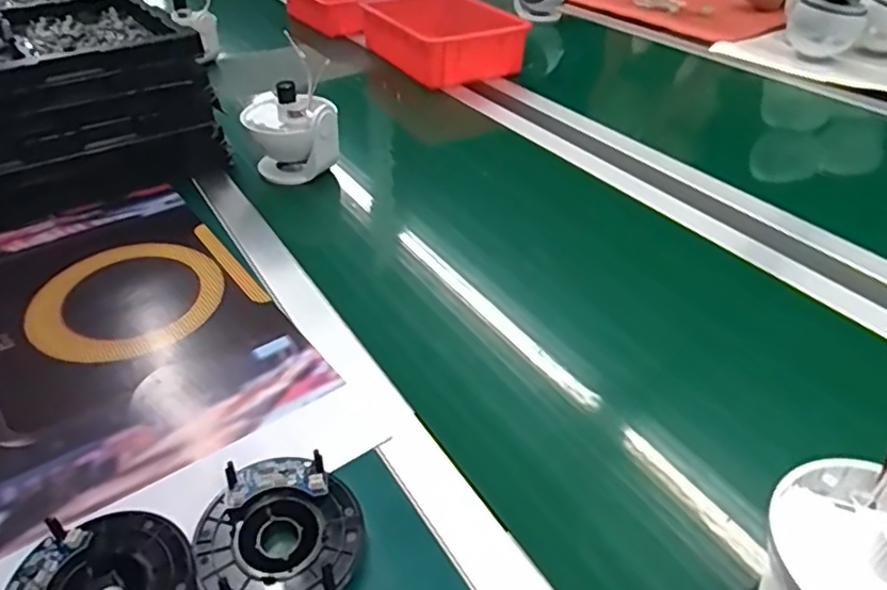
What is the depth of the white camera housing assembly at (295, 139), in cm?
83.2
